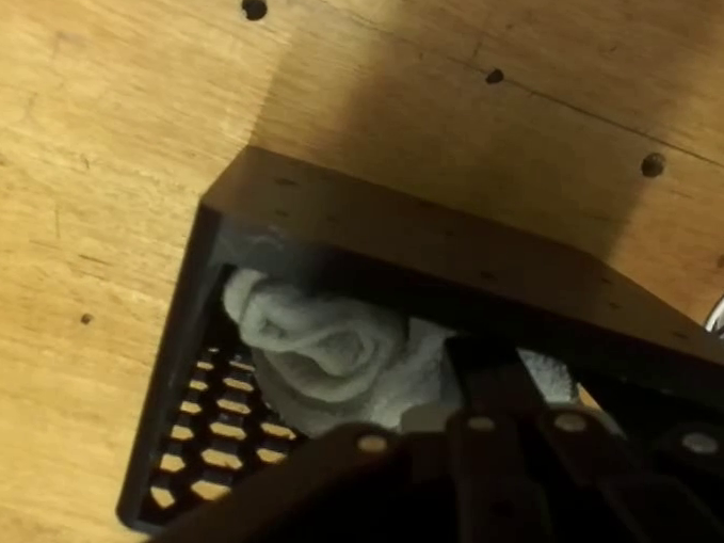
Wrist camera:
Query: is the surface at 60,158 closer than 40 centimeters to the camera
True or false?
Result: true
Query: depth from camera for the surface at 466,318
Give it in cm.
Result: 16
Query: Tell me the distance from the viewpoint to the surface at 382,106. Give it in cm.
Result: 29
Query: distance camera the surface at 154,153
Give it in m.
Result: 0.29
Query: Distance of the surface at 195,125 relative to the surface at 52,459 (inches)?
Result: 6
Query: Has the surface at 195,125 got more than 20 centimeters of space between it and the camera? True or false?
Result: true
